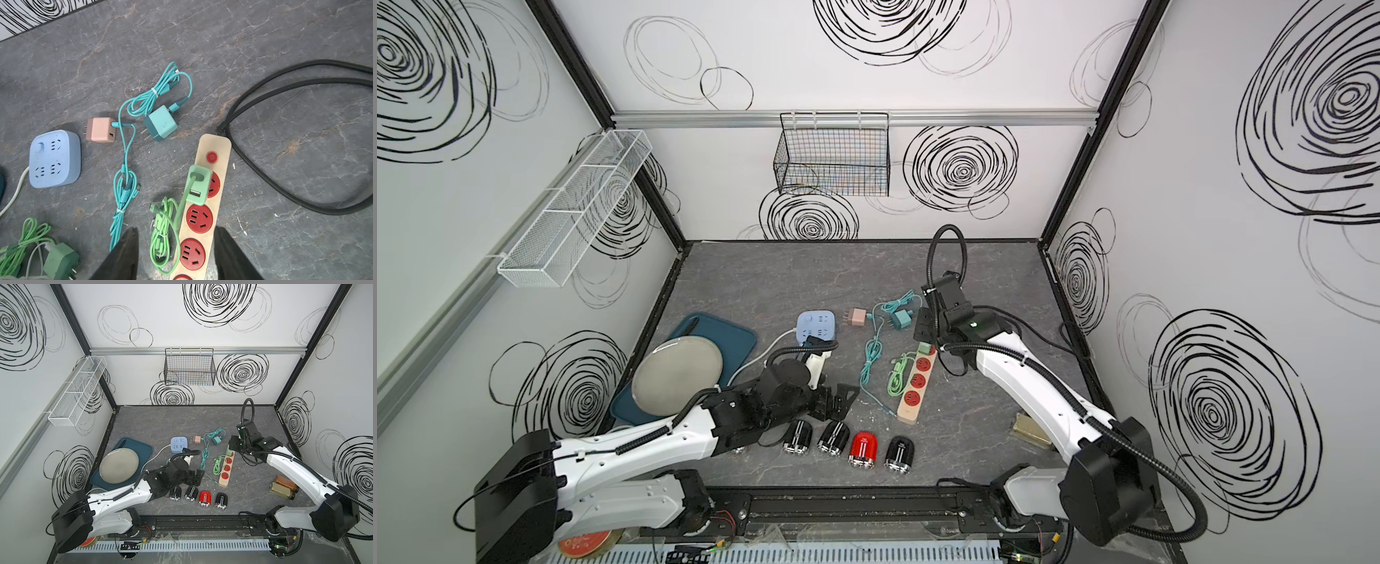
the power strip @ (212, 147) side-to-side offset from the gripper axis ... 51 mm to the right
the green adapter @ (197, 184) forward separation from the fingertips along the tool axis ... 82 mm
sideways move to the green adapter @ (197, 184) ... 23 mm to the right
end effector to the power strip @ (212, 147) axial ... 144 mm
